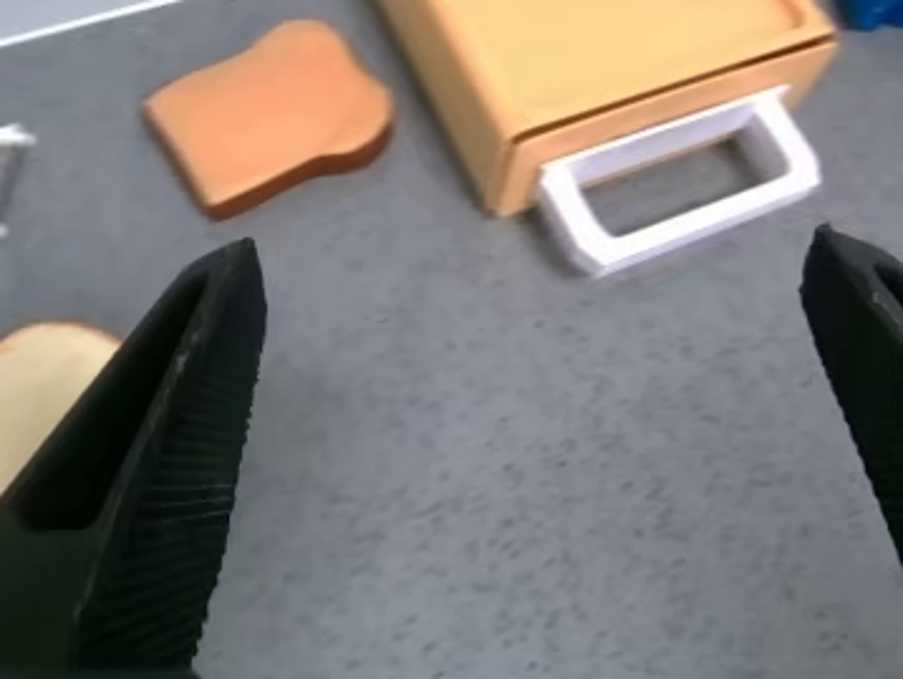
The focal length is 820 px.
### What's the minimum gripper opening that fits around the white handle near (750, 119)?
about 0.062 m

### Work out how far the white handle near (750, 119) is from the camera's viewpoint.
about 0.449 m

